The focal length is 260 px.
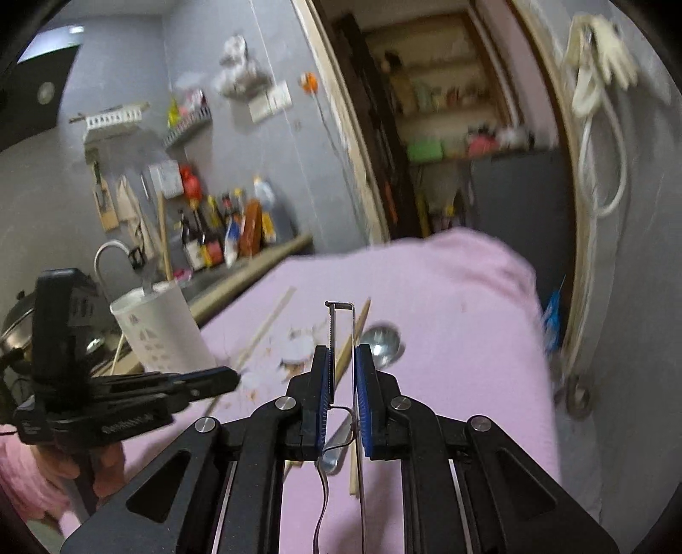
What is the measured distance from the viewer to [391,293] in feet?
1.148

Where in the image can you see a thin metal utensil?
[332,355]

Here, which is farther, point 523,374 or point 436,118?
point 436,118

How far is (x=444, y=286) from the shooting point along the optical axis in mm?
320

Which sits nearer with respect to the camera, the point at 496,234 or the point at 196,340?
the point at 196,340

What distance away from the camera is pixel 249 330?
1.237 feet

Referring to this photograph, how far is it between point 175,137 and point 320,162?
0.666 m

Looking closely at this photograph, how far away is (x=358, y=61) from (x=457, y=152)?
947 mm

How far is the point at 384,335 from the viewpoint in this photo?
0.800 ft

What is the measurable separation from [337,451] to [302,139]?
2.791 feet

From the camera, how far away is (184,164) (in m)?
0.974

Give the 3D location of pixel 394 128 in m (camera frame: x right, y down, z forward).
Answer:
(0.346, -0.965, 1.391)

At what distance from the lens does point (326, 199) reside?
0.835 meters

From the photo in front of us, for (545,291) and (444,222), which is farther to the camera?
(444,222)

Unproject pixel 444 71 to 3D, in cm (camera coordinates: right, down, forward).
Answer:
(80.1, -161.0, 137.1)

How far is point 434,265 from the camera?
367 millimetres

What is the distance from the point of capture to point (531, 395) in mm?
139

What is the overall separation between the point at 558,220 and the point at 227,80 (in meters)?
1.421
